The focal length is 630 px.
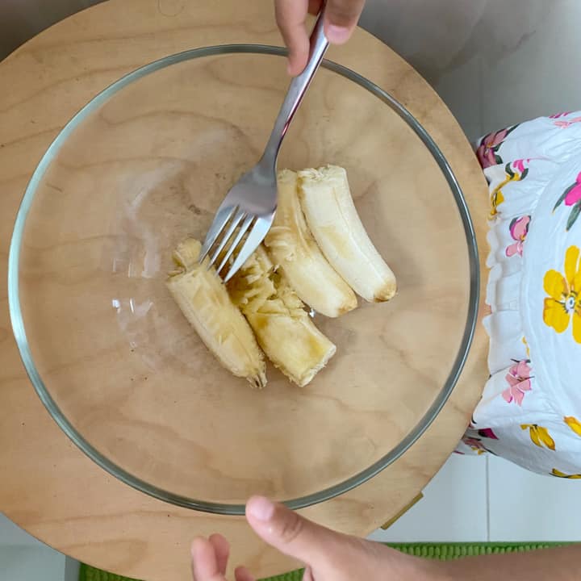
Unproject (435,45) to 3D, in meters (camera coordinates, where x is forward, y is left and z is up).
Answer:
(0.67, -0.15, 0.26)

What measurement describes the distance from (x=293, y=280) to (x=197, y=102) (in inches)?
6.0

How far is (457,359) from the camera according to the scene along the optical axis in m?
0.46

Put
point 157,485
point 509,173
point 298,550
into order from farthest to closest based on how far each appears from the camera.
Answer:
point 509,173, point 157,485, point 298,550

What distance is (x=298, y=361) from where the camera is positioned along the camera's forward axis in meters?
0.47

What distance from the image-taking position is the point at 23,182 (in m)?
0.50

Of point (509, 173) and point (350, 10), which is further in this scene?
point (509, 173)

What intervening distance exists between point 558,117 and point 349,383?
295 millimetres

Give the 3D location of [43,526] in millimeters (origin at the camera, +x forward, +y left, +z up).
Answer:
(485, 189, -181)

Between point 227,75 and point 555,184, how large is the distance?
0.26m

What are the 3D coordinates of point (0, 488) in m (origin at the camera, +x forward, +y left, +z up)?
(0.48, 0.22, -0.15)

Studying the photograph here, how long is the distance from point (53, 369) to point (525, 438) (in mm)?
383

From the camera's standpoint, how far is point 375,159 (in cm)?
49

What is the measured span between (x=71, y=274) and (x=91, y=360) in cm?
6

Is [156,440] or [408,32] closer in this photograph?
[156,440]

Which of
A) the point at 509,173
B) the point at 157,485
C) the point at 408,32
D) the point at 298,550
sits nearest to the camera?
the point at 298,550

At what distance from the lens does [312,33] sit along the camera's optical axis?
0.41 m

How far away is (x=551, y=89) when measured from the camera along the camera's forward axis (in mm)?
692

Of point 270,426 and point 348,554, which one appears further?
point 270,426

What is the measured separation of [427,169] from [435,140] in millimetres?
72

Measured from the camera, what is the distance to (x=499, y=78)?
27.9 inches

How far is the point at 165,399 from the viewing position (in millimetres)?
467

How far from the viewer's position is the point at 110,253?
18.9 inches
